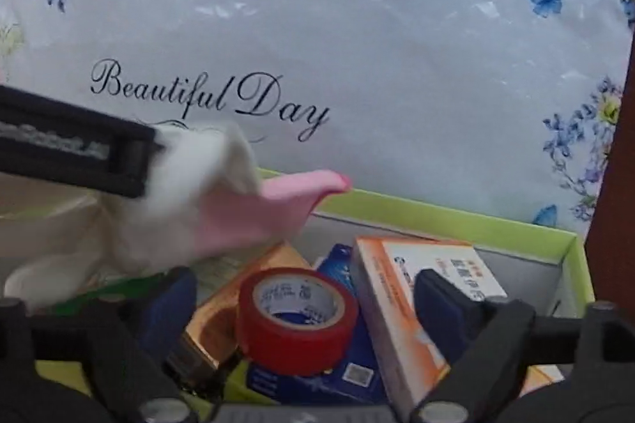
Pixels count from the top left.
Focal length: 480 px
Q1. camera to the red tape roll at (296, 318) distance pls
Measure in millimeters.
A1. 175 mm

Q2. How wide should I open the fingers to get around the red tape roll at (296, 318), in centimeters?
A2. 4 cm

